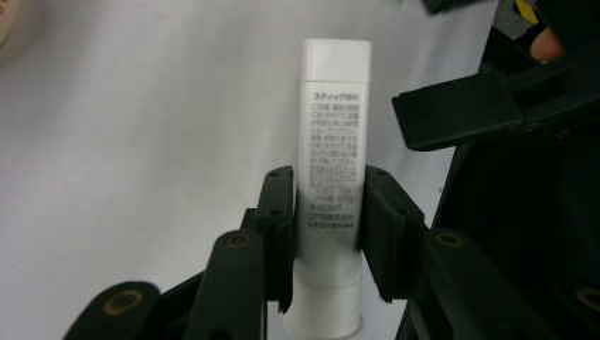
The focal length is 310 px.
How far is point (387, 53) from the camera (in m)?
0.183
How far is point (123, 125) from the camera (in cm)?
14.9
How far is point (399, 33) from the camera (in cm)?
18.4
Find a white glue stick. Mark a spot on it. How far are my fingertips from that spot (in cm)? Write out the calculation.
Where the fingertips would meet: pixel (327, 187), depth ≈ 11.2 cm
White glue stick: pixel (323, 313), depth ≈ 8.6 cm
Ahead = object depth - fingertip depth = 8.6 - 11.2 = -2.6 cm
Right of the fingertips ≈ -0.4 cm
Down from the fingertips ≈ 3.4 cm
Total distance = sqrt(ahead^2 + right^2 + down^2) = sqrt((-2.6)^2 + (-0.4)^2 + 3.4^2) = 4.3 cm
